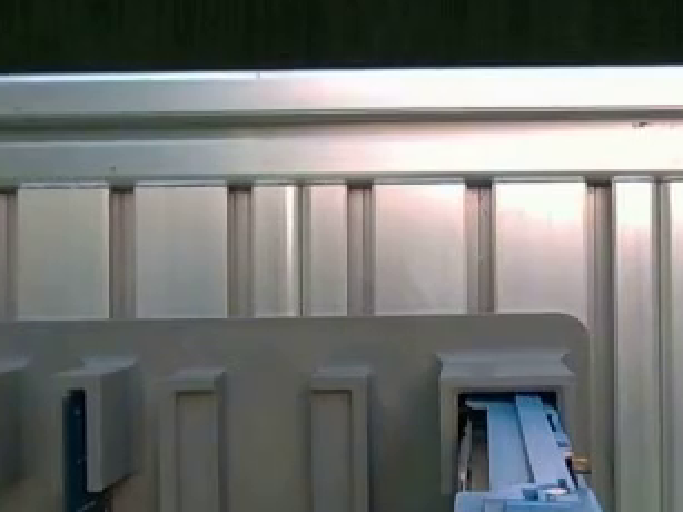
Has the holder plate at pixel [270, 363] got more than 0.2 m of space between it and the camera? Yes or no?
Yes.
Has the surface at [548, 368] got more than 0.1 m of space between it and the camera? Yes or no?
Yes.
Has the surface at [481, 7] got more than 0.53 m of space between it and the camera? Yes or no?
Yes.
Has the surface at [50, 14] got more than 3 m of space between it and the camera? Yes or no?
No.
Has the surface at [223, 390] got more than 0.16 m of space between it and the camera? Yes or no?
Yes.
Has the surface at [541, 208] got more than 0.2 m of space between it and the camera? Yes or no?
Yes.
